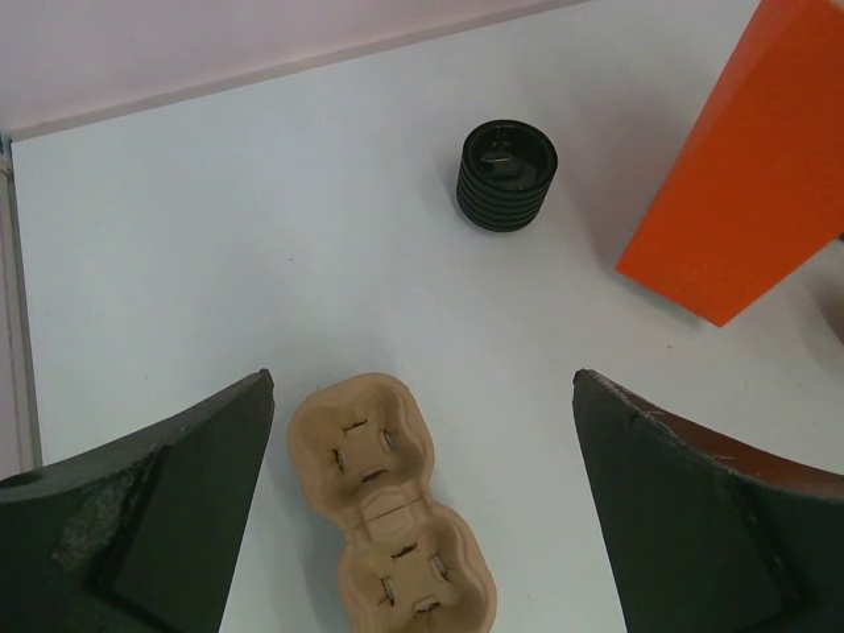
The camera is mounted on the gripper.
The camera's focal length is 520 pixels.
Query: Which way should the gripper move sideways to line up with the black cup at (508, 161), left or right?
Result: right
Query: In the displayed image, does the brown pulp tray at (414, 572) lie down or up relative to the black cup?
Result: down
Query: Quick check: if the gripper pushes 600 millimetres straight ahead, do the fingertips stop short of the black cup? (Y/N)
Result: N
